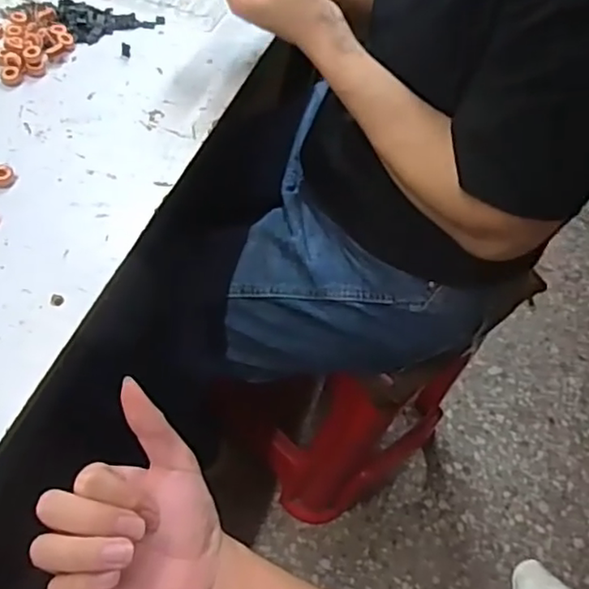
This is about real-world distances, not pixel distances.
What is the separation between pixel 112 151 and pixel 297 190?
1.019 feet

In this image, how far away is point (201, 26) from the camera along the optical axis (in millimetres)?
644

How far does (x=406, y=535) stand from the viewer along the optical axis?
114.6cm

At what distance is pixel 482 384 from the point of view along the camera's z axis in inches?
54.56

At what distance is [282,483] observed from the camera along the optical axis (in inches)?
42.44

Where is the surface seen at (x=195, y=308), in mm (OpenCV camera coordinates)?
(-120, 16, 711)

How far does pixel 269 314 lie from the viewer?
0.68m

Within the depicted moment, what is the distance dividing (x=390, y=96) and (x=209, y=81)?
18.5 cm

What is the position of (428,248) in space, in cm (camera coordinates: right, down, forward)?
(12.8, -4.7, 64.3)

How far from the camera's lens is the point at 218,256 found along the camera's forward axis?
0.72m

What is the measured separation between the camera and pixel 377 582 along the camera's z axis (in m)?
1.10

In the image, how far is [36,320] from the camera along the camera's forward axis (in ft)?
1.30

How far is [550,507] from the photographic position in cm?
125.3

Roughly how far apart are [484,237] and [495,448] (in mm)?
888

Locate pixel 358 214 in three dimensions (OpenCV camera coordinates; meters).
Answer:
(0.062, -0.086, 0.673)

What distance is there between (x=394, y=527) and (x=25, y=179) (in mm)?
929

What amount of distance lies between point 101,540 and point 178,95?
413 millimetres

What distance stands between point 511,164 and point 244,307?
31.4cm
